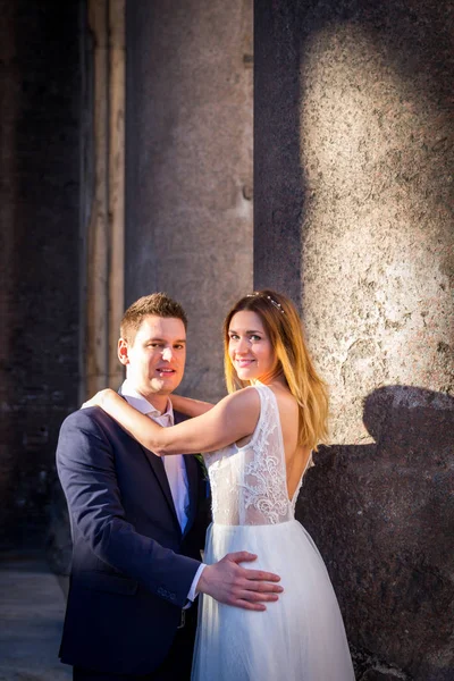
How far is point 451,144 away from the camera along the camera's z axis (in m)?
2.38

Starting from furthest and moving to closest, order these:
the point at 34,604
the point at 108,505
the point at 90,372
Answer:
the point at 90,372, the point at 34,604, the point at 108,505

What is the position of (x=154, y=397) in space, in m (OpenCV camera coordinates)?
(-0.21, 0.17, 2.69)

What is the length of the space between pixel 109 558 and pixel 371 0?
164 centimetres

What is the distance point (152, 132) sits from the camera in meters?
6.27

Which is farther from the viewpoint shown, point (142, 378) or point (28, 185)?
point (28, 185)

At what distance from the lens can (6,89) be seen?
24.5 feet

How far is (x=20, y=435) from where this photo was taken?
741cm

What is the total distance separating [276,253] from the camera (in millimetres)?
2789

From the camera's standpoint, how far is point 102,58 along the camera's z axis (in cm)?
697

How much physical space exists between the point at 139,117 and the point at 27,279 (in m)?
1.77

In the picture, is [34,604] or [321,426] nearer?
[321,426]

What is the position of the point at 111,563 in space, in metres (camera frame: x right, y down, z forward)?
(-0.29, 0.56, 2.32)

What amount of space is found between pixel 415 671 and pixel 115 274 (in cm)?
498

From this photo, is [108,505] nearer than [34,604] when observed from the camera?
Yes

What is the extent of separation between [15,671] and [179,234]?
3066 millimetres

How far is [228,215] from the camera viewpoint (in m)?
6.01

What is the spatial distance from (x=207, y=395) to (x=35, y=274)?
7.57 feet

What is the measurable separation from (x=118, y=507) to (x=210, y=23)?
4.39 metres

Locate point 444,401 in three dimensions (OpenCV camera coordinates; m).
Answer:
(0.56, 0.16, 2.36)

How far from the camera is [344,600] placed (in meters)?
2.49

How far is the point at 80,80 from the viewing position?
24.5 ft

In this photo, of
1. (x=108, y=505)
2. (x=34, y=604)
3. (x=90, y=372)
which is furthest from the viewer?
(x=90, y=372)
